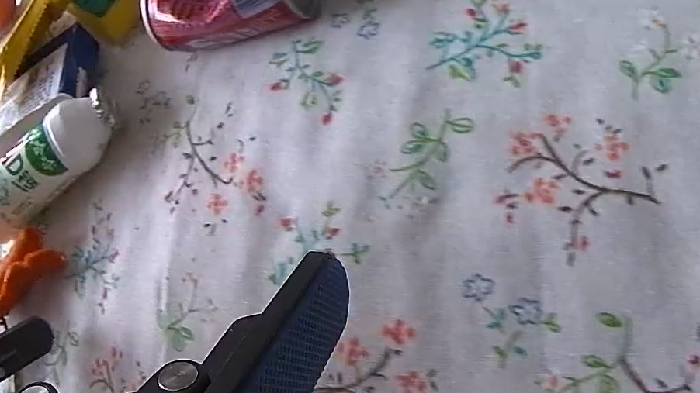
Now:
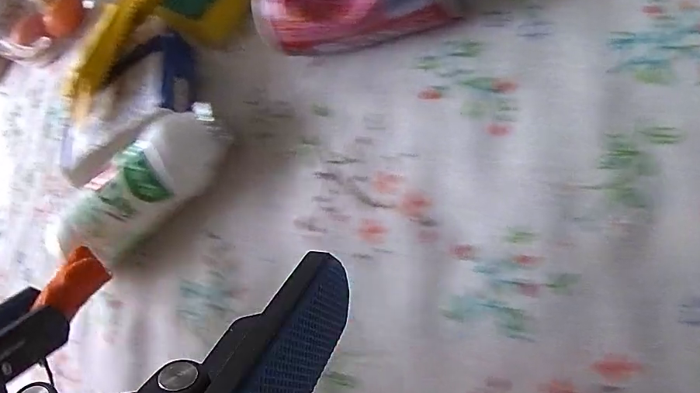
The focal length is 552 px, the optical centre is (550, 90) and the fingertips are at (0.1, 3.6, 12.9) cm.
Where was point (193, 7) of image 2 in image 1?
[99, 5]
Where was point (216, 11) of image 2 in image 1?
[117, 10]
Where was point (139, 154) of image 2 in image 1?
[41, 132]
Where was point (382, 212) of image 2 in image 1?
[227, 188]
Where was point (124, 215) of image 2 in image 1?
[27, 187]
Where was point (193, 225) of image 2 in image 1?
[81, 197]
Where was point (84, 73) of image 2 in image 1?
[1, 60]
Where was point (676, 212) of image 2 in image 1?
[464, 195]
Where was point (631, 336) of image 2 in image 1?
[414, 305]
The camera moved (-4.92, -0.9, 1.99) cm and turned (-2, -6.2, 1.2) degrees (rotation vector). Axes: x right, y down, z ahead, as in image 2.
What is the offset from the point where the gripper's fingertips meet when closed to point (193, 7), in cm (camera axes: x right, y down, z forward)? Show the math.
Match in image 1: (99, 5)
Lens distortion: too large to triangulate
Depth ≈ 23.9 cm
Right of the camera ≈ -18.4 cm
Down from the camera ≈ -4.3 cm
From the fingertips = (right, down, depth) - fingertips = (-18.4, -4.3, 23.9) - (0.1, 3.6, 12.9) = (-18.5, -7.9, 11.0) cm
Would the fingertips close on that exact spot? no
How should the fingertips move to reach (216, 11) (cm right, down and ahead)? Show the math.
Match in image 1: (117, 10)
Lens distortion: too large to triangulate
Depth ≈ 24.3 cm
Right of the camera ≈ -17.1 cm
Down from the camera ≈ -4.0 cm
From the fingertips = (right, down, depth) - fingertips = (-17.1, -4.0, 24.3) - (0.1, 3.6, 12.9) = (-17.2, -7.6, 11.4) cm
Would the fingertips close on that exact spot? no
